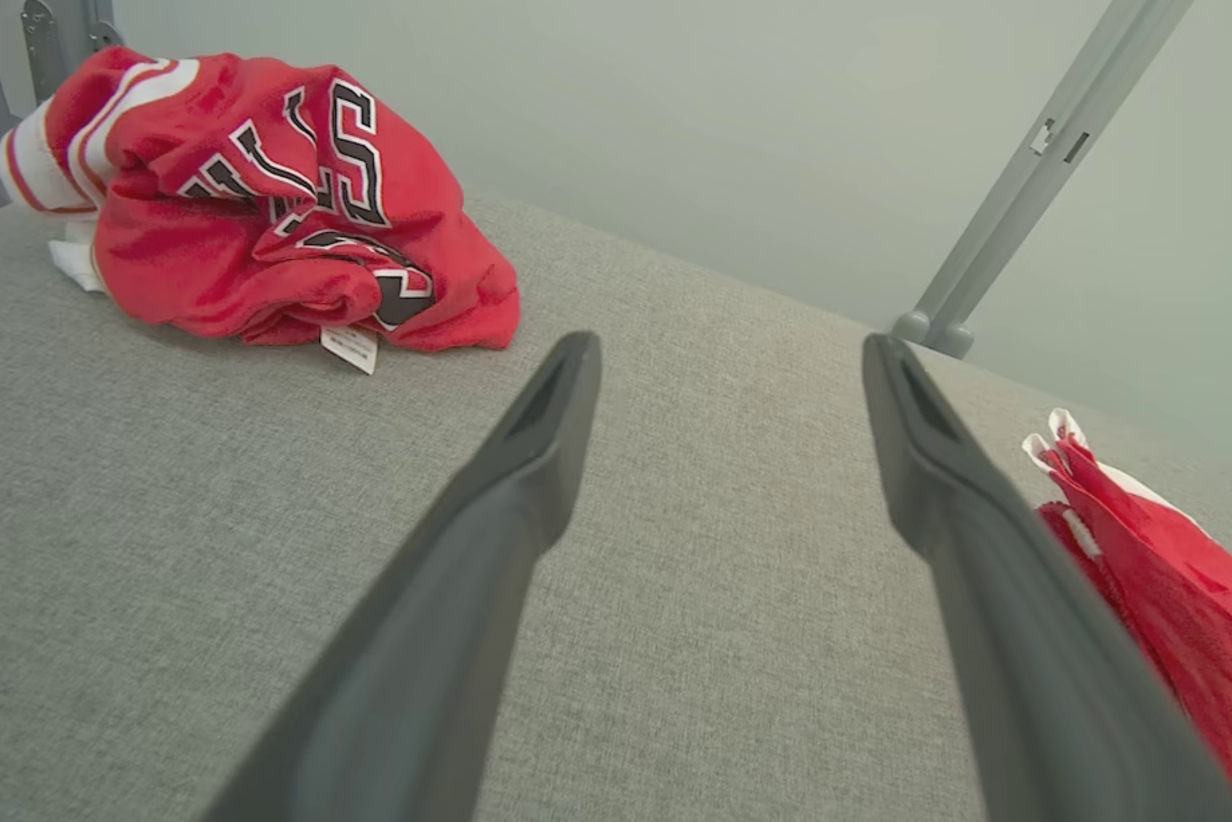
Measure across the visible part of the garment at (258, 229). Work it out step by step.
Real size: about 11.3 cm
Endpoints: (251, 342), (269, 60)
Apparent size = sqrt((269 - 251)^2 + (342 - 60)^2) = 283 px
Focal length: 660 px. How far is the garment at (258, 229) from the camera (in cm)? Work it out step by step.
Depth = focal length * real size / apparent size = 660 * 11.3 / 283 = 26.4 cm
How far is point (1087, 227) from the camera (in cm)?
68.6
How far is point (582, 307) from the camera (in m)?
0.346
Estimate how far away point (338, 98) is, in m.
0.272
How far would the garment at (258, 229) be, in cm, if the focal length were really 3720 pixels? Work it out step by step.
Depth = focal length * real size / apparent size = 3720 * 11.3 / 283 = 148.5 cm
